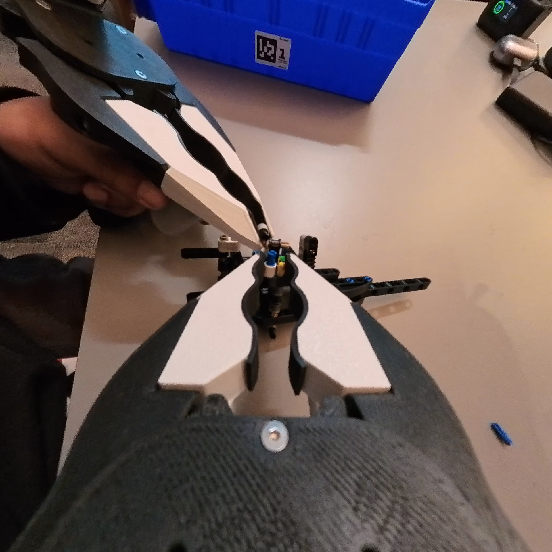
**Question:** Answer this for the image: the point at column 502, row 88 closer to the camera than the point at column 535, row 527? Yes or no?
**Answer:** No.

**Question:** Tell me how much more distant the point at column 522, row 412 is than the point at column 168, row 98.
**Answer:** Roughly 2 inches.

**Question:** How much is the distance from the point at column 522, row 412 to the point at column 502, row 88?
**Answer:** Roughly 17 inches.

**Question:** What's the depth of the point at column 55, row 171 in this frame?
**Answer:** Roughly 6 inches.

